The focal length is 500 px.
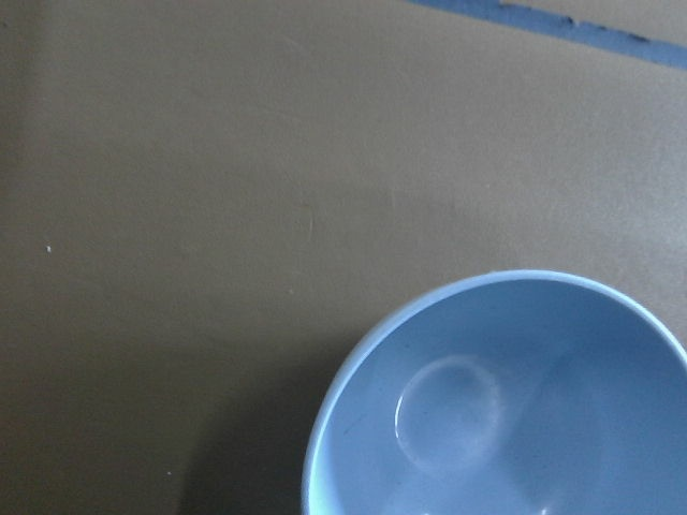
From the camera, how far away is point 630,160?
0.215 metres

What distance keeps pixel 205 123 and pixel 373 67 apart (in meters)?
0.070

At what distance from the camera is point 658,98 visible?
21.6 centimetres

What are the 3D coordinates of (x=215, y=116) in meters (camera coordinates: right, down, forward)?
(-0.050, -0.056, 0.193)

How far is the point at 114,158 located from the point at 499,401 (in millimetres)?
176

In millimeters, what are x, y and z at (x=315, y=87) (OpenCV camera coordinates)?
(-11, -68, 197)

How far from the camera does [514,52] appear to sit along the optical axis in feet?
0.679

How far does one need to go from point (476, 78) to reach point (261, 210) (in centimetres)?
10.3

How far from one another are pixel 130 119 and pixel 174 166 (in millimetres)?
24

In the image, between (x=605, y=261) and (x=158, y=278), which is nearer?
(x=158, y=278)

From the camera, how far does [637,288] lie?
0.219 m

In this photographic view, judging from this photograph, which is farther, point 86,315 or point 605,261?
point 605,261

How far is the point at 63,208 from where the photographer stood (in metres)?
0.188

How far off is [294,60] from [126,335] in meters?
0.125

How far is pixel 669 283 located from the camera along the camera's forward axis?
22.0 centimetres

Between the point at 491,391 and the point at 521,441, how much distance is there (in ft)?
0.078

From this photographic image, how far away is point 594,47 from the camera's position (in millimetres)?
211

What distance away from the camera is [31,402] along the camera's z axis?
0.622ft

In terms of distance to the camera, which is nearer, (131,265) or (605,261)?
(131,265)

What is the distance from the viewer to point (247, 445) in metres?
0.201

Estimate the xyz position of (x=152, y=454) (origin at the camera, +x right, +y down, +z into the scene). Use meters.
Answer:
(-0.075, 0.076, 0.196)
